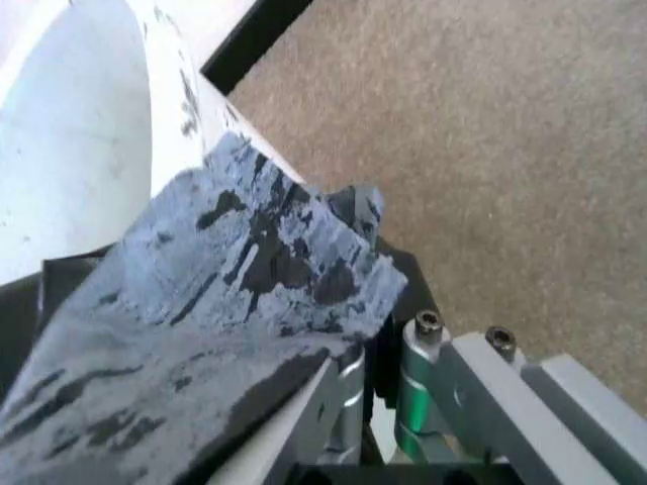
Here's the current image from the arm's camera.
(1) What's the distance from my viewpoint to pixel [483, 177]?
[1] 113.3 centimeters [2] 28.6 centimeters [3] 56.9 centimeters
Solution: 2
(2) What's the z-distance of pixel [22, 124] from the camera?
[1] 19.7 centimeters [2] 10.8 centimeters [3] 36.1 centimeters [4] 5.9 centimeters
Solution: 1
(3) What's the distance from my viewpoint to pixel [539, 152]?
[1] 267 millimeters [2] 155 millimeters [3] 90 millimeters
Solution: 1
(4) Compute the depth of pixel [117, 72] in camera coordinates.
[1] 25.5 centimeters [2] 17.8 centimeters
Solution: 2
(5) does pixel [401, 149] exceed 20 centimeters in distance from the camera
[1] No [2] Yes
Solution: 2
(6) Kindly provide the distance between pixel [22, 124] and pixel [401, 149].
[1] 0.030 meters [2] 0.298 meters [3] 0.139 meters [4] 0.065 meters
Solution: 2
